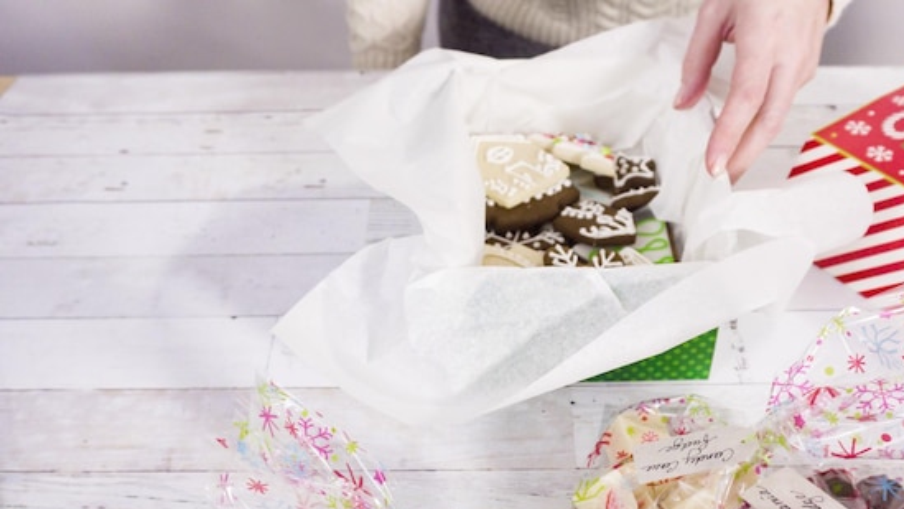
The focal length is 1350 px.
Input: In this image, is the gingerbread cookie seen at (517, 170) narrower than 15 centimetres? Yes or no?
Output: yes
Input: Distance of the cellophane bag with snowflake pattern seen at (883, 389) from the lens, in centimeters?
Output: about 78.6 centimetres
